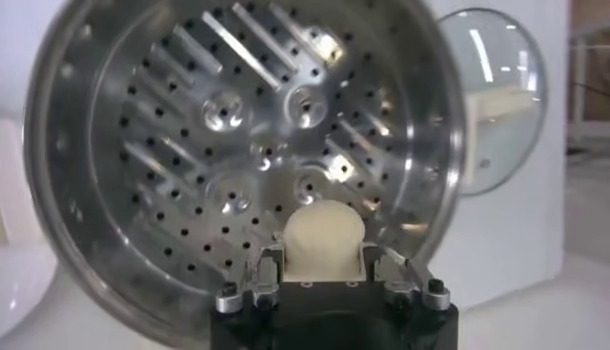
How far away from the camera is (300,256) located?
22.1 centimetres

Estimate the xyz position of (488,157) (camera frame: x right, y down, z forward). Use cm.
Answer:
(30.5, -3.9, 52.6)

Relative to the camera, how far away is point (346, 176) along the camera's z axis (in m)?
0.310

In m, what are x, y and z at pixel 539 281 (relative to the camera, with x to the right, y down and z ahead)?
(0.460, 0.199, 0.615)

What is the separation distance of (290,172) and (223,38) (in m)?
0.127

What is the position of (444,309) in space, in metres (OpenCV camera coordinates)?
(0.063, 0.059, 0.143)

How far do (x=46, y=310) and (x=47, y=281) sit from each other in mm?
49

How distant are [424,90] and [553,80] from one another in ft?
1.410

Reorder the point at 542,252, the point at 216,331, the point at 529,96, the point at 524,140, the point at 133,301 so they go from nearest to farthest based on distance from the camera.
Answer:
the point at 216,331 → the point at 133,301 → the point at 529,96 → the point at 524,140 → the point at 542,252

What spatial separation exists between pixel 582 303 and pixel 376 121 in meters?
0.593

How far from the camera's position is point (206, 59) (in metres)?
0.256

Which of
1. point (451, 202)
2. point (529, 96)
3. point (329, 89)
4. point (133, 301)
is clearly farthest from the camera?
point (529, 96)

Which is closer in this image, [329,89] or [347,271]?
[347,271]

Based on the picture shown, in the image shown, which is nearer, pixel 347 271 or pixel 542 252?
pixel 347 271

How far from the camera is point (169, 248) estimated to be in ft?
0.901

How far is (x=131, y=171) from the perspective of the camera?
25.6 centimetres

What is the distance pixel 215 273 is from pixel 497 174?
0.491 metres

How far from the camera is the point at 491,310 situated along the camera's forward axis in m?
0.576

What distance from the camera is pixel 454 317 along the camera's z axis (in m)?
0.141

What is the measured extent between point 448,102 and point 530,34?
40.5 cm

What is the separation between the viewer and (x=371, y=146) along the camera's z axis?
0.311 metres

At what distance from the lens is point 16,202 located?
0.645 ft

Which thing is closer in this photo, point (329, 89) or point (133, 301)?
point (133, 301)
